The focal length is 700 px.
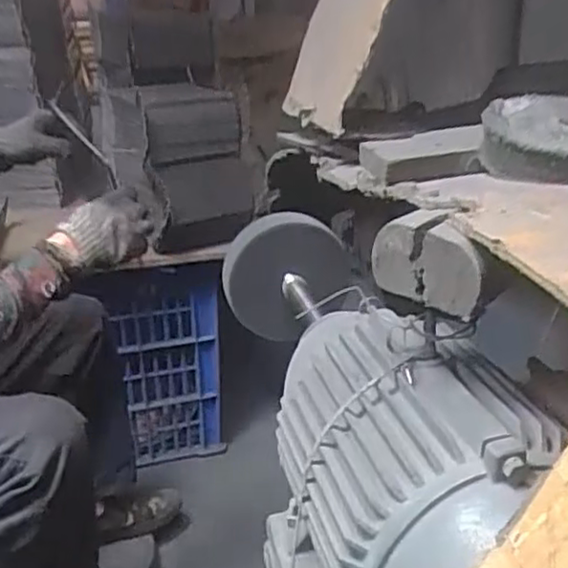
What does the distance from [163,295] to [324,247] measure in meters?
0.575

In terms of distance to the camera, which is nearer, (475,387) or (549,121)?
(475,387)

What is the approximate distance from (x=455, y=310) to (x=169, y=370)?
1.131 meters

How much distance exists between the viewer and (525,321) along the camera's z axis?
0.734m

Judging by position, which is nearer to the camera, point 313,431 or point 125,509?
point 313,431

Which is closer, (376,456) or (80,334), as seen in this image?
(376,456)

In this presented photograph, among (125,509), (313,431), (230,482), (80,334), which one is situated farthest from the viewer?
(230,482)

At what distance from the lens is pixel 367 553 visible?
44.9cm

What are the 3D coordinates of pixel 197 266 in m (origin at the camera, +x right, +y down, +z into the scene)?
(-0.173, -0.035, 1.400)

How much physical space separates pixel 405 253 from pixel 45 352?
2.639ft

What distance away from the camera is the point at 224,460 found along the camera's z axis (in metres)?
1.556

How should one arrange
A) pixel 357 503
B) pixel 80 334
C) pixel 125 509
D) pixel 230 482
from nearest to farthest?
pixel 357 503 < pixel 80 334 < pixel 125 509 < pixel 230 482

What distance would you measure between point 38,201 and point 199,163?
490mm

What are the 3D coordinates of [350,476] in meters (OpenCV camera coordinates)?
(0.048, 0.138, 0.500)

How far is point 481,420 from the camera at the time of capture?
0.459m

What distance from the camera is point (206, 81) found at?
1.567m

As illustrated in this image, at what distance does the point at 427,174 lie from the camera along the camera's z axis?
1.974 feet

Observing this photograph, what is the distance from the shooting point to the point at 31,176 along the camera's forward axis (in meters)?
1.644

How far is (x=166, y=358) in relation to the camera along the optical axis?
4.939 ft

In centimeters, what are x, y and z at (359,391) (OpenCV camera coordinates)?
(5.7, 8.2, 53.0)

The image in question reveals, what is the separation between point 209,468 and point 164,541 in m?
0.272

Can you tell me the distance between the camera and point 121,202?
93.0 cm

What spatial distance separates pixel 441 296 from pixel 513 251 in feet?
0.240
